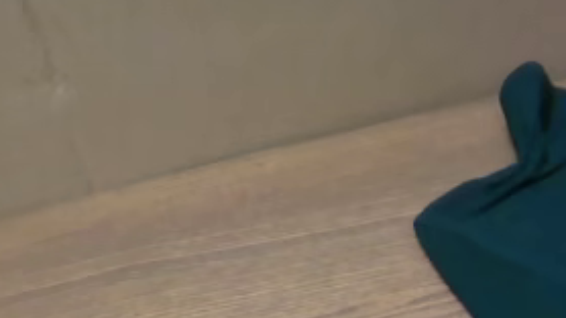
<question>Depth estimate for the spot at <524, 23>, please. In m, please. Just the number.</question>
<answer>0.626</answer>
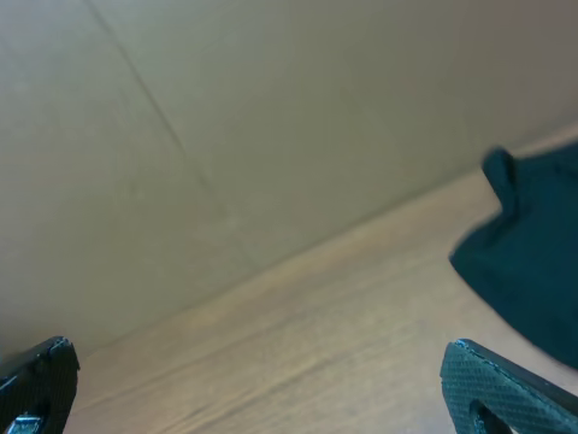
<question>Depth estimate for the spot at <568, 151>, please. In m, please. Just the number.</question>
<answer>0.506</answer>
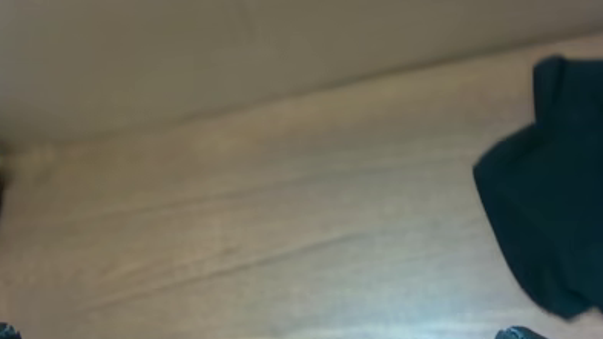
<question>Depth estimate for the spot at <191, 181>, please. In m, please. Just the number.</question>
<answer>0.745</answer>
